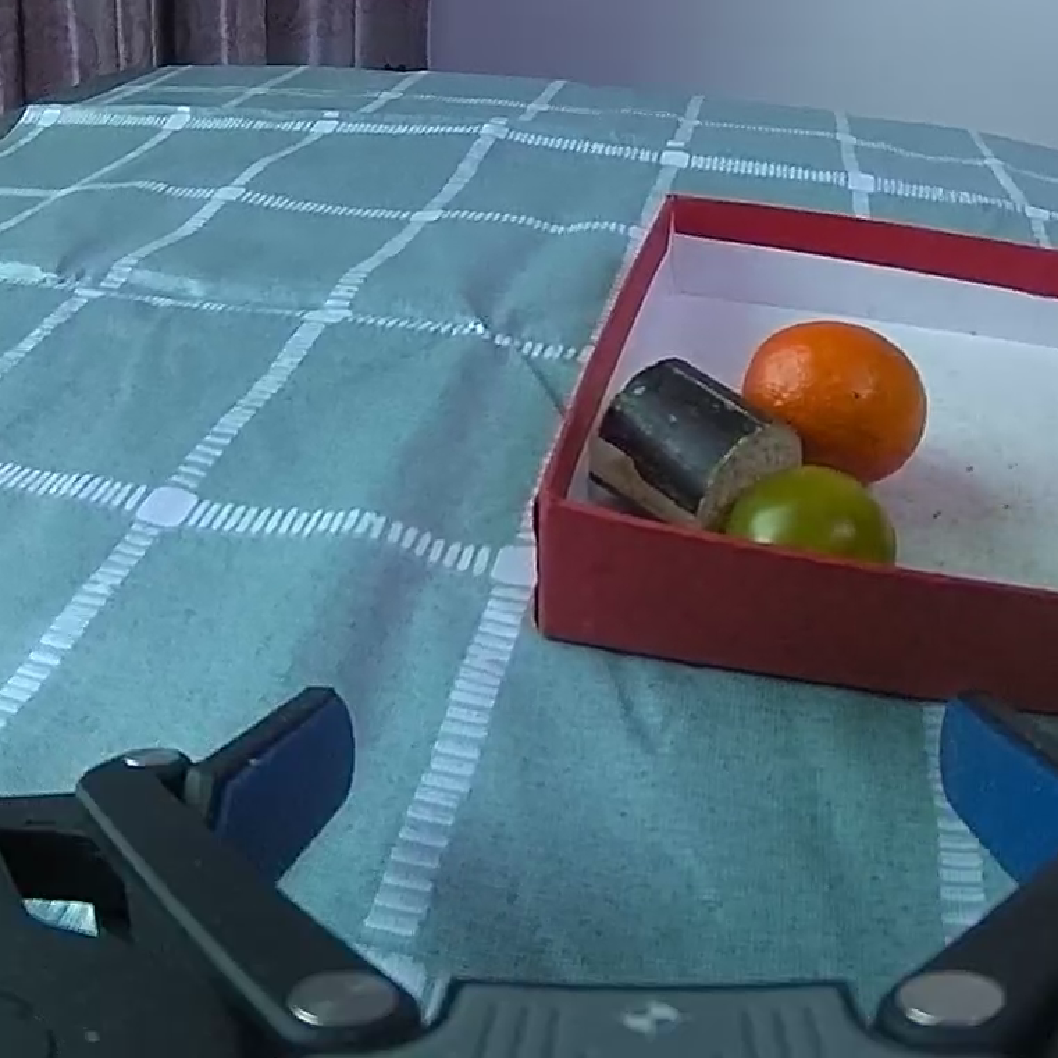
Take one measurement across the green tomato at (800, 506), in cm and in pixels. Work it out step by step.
Physical size ≈ 2.9 cm
Edge pixels: (740, 496), (888, 521)
Size in pixels = √((888 - 740)² + (521 - 496)²) = 150 px
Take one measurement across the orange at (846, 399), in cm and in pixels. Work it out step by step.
Physical size ≈ 4.3 cm
Edge pixels: (778, 331), (906, 459)
Size in pixels = √((906 - 778)² + (459 - 331)²) = 181 px
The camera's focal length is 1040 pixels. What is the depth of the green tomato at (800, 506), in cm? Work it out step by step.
Distance = focal length · physical size / size in pixels = 1040 · 2.9 / 150 = 20.1 cm
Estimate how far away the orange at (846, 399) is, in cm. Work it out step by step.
Distance = focal length · physical size / size in pixels = 1040 · 4.3 / 181 = 24.7 cm
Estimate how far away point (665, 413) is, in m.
0.22
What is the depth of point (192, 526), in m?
0.22
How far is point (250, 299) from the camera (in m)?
0.32
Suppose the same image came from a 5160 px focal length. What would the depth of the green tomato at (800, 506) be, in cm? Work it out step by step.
Distance = focal length · physical size / size in pixels = 5160 · 2.9 / 150 = 99.8 cm
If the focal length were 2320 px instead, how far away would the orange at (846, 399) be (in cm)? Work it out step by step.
Distance = focal length · physical size / size in pixels = 2320 · 4.3 / 181 = 55.1 cm
